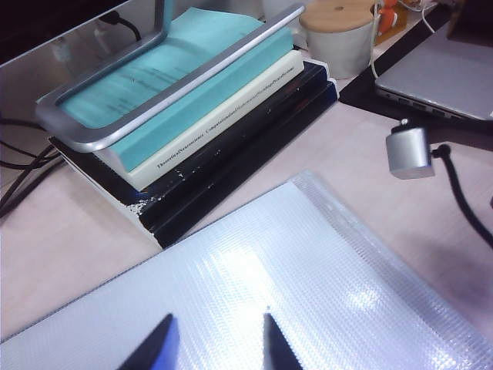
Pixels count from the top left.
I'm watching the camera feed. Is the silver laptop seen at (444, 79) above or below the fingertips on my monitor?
Above.
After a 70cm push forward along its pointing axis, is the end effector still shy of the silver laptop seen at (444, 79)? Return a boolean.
False
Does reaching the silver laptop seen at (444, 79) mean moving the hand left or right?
Right.
